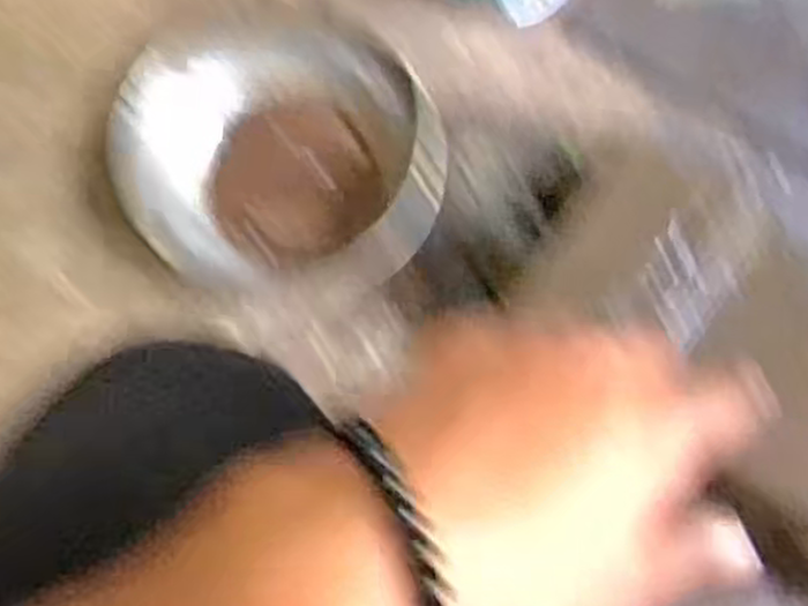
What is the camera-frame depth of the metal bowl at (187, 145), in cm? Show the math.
Edges: (104, 156), (447, 156)
Physical size across the line of sight ≈ 28.8 cm
Size in the image = 447 − 104 = 343 px
Focal length ≈ 910 px
Distance = focal length × physical size ÷ size in the image = 910 × 28.8 ÷ 343 = 76.4 cm
